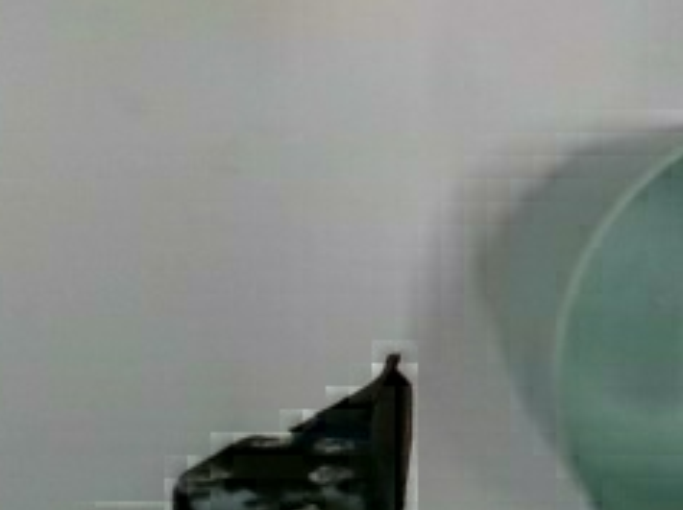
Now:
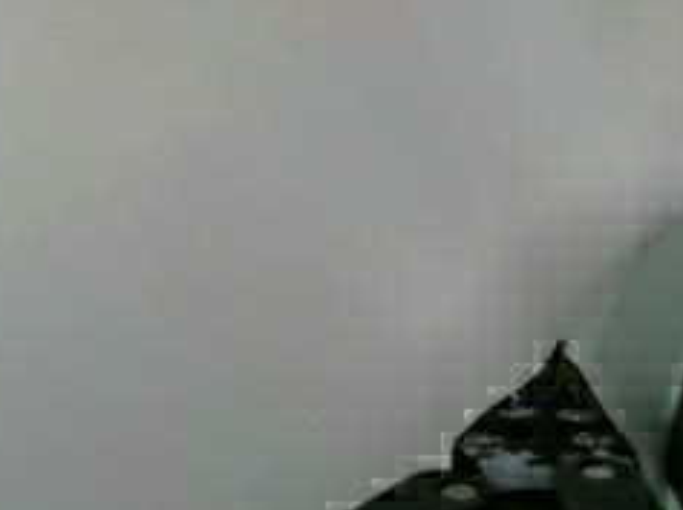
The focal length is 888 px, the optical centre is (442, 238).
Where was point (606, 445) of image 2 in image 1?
on the gripper
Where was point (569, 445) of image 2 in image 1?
on the gripper
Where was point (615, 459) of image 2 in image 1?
on the gripper
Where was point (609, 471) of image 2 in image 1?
on the gripper
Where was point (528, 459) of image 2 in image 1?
on the gripper
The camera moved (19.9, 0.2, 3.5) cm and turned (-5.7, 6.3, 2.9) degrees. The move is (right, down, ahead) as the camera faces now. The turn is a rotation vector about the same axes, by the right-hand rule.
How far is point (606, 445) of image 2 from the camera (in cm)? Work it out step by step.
Match in image 1: it moves with the camera, so can't triangulate
Depth by eye ~ 12.5 cm
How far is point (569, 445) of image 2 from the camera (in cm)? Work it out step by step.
Match in image 1: it moves with the camera, so can't triangulate
Depth by eye ~ 12.5 cm
